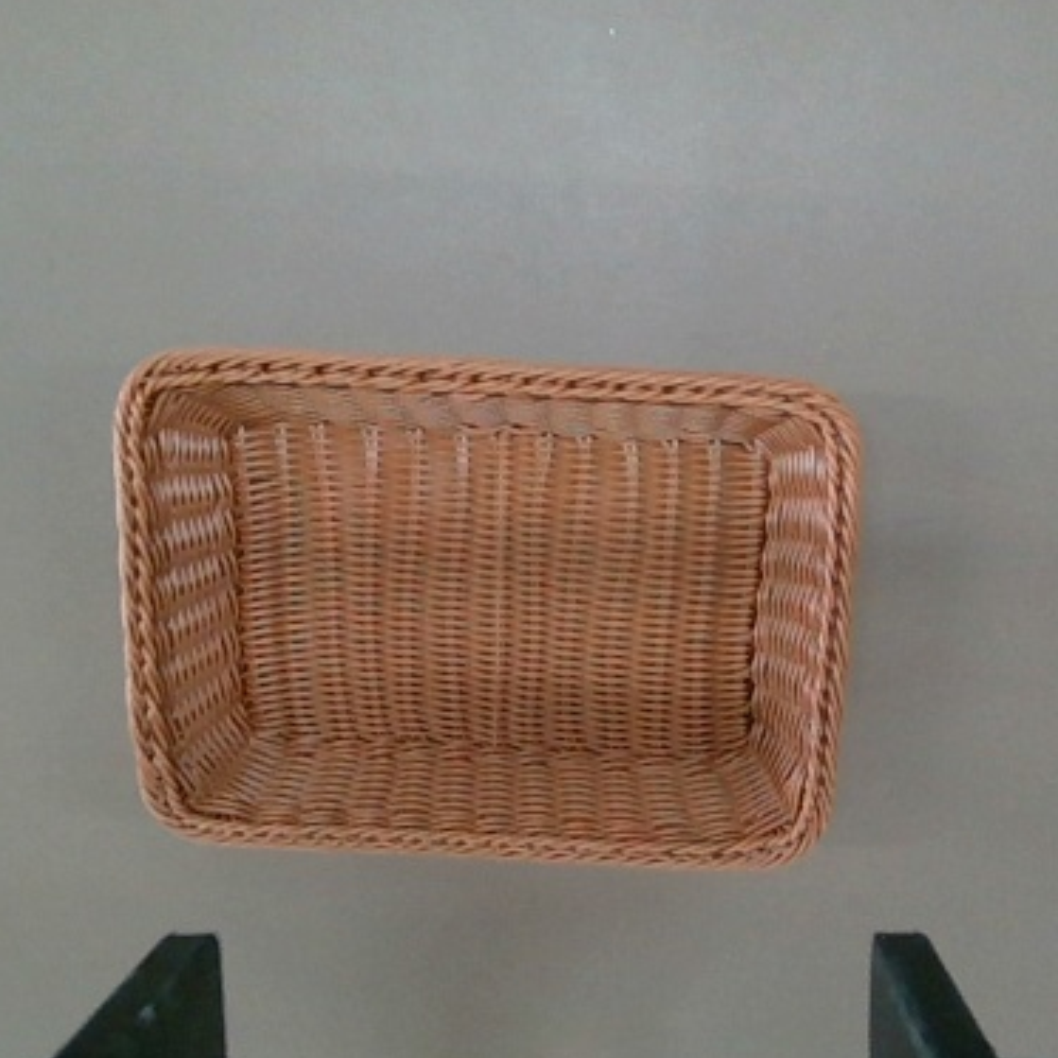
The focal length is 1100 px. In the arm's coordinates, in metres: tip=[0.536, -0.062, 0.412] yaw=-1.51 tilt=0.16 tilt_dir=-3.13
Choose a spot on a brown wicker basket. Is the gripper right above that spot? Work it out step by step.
Brown wicker basket: at (480, 608)
Spot straight below the gripper: (603, 467)
Error right in the picture ≈ -0.067 m
Error up in the picture ≈ -0.074 m
Picture right, in the arm's axes = (cos(yaw), sin(yaw)) = (cos(-1.51), sin(-1.51)) = (0.061, -0.998)
Picture up, in the arm's axes = (-sin(yaw), cos(yaw)) = (0.998, 0.061)
Move = error right × picture right + error up × picture up = -0.067 × (0.061, -0.998) + (-0.074) × (0.998, 0.061) = (-0.078, 0.062) m
Target = tip + move = (0.536, -0.062) + (-0.078, 0.062) = (0.458, 0.000) m
Length of the move = √((-0.078)² + 0.062²) = 0.100 m
Lined up (within 0.02 m)? 0.100 ≥ 0.02, so no
